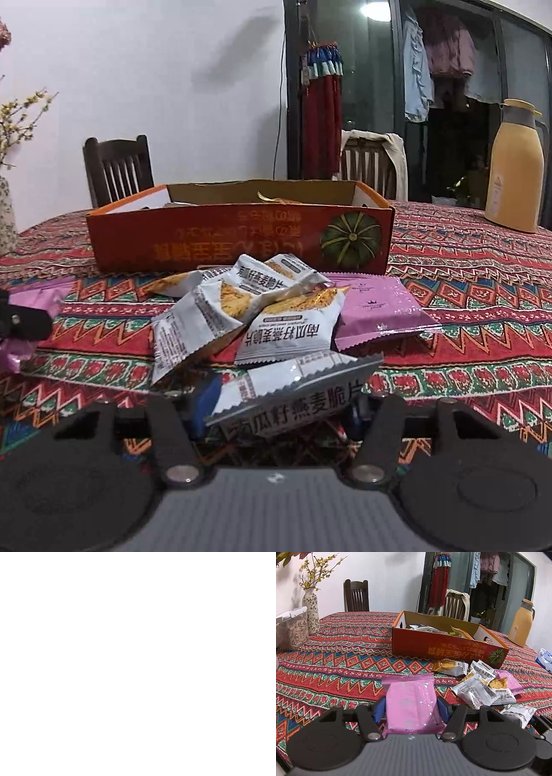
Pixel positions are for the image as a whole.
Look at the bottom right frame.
Prompt: Using depth, how far is the point at [484, 679] from the vase at [311, 610]?
Response: 59.5 cm

Prompt: Which is nearer in depth, the point at [445, 581] or the orange cardboard box at [441, 646]?
Response: the orange cardboard box at [441, 646]

Prompt: How far is the pink snack packet at [411, 702] away from the red patterned cloth at [345, 659]?
Response: 21.9 cm

Prompt: Would the point at [343, 616] be farther from the viewpoint than the red patterned cloth at [345, 659]? (yes/no)
Response: yes

Prompt: What's the spatial distance between the point at [343, 616] and the orange cardboard box at [441, 646]?
Response: 61.0 cm

Prompt: Which is farther out, the pink snack packet at [411, 702] or the point at [318, 662]?
Response: the point at [318, 662]

Prompt: What is the distance between the camera and the vase at [311, 610]?
Response: 34.3 cm

Prompt: Say the depth of the point at [367, 640].
Response: 37.0 cm

